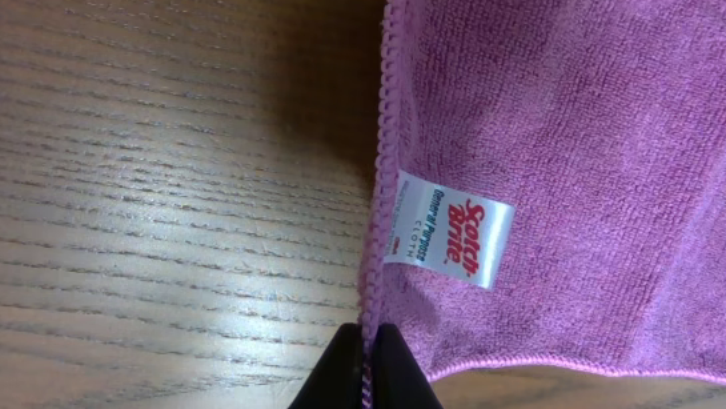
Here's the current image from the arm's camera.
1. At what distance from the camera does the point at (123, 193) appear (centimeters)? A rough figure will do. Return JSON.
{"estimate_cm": 12}
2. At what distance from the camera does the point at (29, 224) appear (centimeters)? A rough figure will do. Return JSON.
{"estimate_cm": 12}
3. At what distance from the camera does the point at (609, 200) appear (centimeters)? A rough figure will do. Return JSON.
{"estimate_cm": 14}
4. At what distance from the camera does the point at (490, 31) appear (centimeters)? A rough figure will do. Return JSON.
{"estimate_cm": 12}
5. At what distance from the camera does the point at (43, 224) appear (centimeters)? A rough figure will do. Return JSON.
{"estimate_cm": 12}
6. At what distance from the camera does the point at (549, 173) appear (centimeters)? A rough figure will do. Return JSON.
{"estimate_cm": 14}
